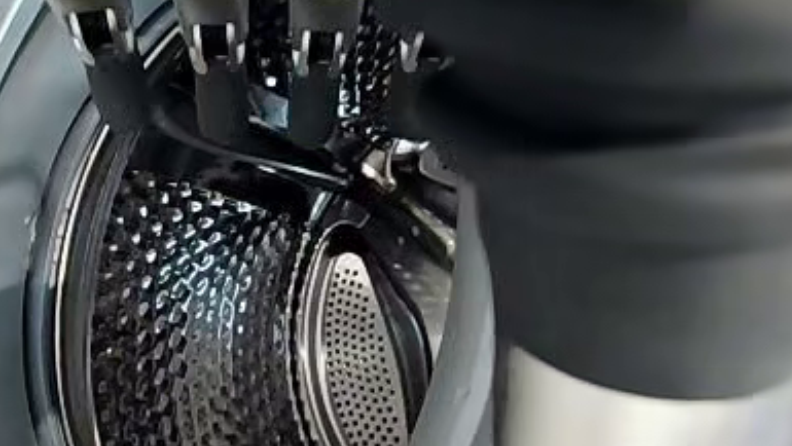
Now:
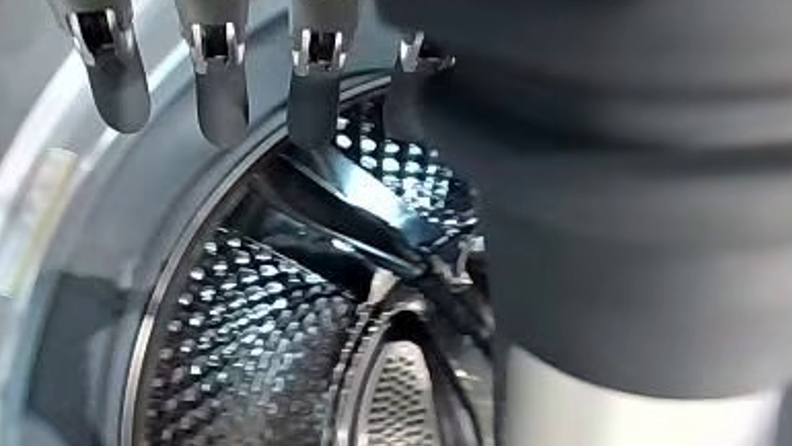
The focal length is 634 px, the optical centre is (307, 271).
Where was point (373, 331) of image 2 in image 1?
[315, 250]
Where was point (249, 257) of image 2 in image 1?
[171, 196]
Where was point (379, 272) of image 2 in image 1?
[310, 191]
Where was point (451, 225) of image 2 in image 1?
[373, 131]
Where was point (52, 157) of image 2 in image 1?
out of view
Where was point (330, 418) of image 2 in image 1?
[289, 339]
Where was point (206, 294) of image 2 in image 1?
[135, 238]
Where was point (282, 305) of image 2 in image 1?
[218, 239]
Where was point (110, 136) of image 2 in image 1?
out of view
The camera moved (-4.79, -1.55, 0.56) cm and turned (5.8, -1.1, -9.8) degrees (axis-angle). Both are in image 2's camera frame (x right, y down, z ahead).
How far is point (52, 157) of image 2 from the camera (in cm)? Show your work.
Match in image 1: out of view, so can't triangulate
Depth ≈ 39.5 cm
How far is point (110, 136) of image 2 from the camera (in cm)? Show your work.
Match in image 1: out of view, so can't triangulate
Depth ≈ 37.0 cm
